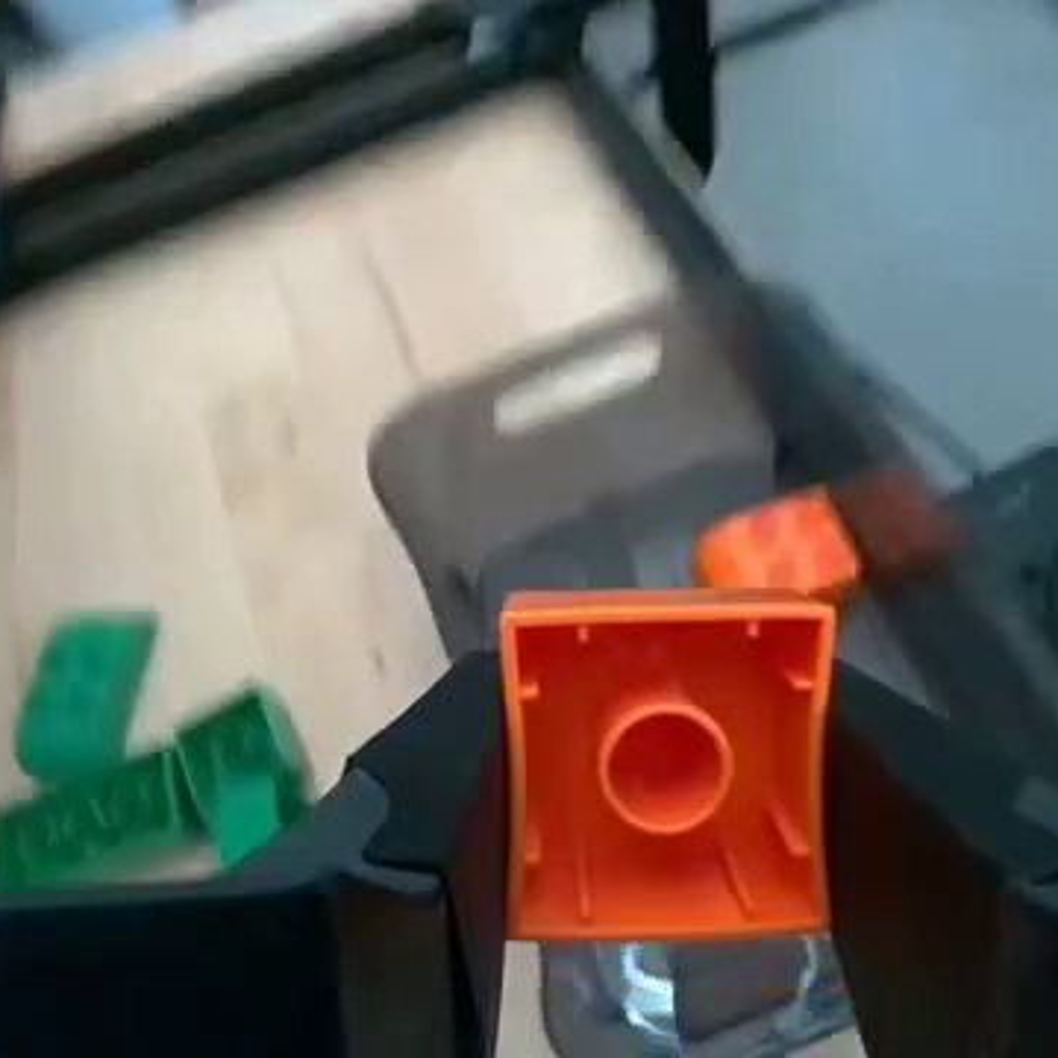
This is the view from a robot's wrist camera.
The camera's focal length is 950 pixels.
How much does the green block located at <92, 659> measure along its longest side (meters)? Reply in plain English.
About 0.060 m, I think.
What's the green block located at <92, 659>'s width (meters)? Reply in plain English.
0.038 m wide.
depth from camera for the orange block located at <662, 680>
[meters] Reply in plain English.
It's about 0.092 m away.
